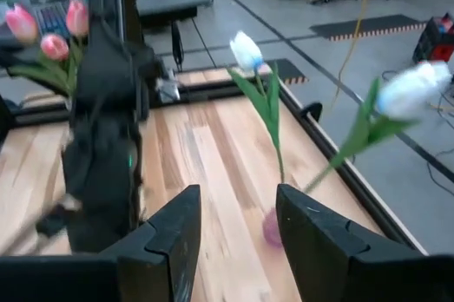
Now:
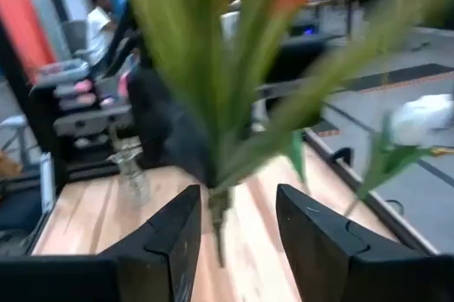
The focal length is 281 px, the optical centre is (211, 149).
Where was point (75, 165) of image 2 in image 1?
[19, 108]
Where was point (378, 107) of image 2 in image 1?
[346, 57]
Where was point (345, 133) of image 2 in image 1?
[313, 83]
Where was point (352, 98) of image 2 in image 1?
[323, 46]
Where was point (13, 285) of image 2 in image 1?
on the gripper
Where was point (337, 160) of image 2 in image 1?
[307, 116]
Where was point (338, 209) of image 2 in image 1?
[303, 165]
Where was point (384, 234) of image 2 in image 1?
[343, 191]
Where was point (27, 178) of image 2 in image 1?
out of view
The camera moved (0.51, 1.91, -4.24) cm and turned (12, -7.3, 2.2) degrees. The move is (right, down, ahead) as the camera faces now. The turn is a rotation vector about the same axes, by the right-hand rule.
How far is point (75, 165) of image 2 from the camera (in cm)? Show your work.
Match in image 1: (19, 108)
Lens distortion: small
With the camera's turn undone = (19, 108) rotated by (-12, 7.3, -2.2) degrees = (68, 174)
Shift in y = 174 - 165 = 9 px, too small to triangulate
Depth by eye ≈ 85.9 cm
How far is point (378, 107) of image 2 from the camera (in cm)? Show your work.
Match in image 1: (346, 57)
Lens distortion: small
With the camera's turn undone = (346, 57) rotated by (-12, 7.3, -2.2) degrees = (383, 109)
Shift in x = 383 - 378 = 5 px, too small to triangulate
Depth by eye ≈ 317.9 cm
